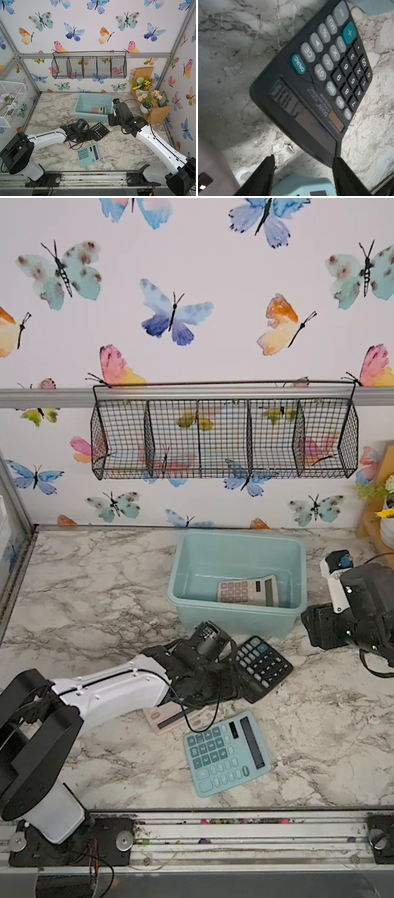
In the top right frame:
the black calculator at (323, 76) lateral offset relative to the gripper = Right by 0.7 inches.
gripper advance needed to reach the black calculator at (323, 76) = 1.4 inches.
